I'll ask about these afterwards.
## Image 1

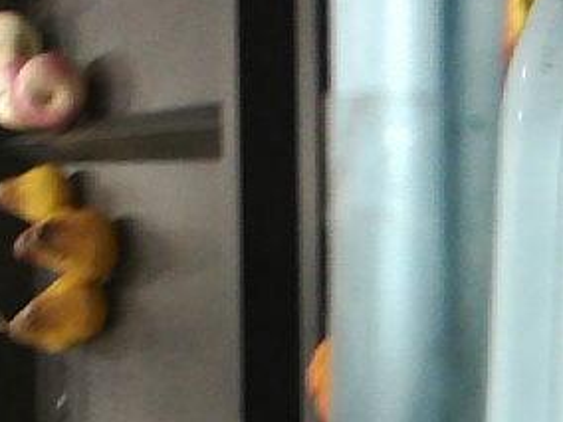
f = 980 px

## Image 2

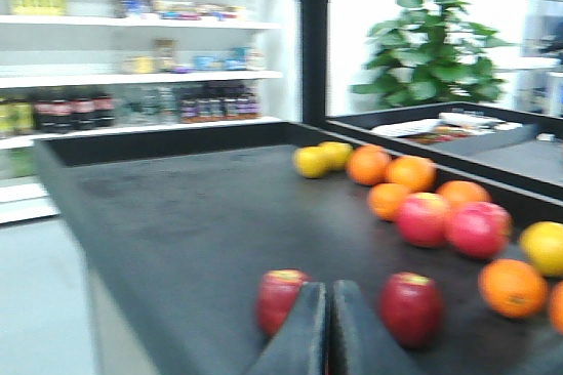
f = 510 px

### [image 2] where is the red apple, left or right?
right

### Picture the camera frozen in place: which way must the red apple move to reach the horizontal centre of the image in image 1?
right

